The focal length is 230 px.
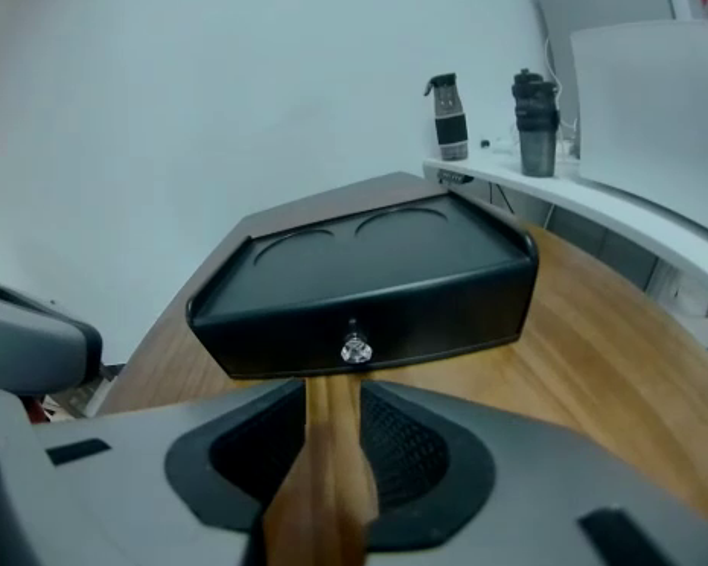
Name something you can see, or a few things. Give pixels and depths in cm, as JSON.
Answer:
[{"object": "small metal knob", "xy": [357, 346], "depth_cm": 14.5}]

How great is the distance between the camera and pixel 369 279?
14.6 cm

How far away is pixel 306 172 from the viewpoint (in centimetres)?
70.9

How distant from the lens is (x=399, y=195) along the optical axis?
0.511m

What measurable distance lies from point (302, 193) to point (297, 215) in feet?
0.703

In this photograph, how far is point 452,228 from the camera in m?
0.174

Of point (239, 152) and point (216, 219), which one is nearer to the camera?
point (239, 152)

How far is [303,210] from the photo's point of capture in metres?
0.599

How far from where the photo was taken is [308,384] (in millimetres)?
171

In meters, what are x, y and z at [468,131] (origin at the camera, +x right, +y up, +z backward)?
(0.424, 0.538, -0.701)

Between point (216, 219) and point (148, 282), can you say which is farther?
point (148, 282)

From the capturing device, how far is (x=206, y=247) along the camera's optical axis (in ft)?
2.582

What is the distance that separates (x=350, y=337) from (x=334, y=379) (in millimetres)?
48

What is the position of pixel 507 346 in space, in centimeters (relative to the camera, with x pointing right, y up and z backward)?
(11.7, -4.8, -15.8)

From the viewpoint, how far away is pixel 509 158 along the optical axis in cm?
51.8

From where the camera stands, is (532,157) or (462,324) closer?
(462,324)

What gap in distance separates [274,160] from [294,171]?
0.075 meters

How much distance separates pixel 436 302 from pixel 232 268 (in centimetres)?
18.3
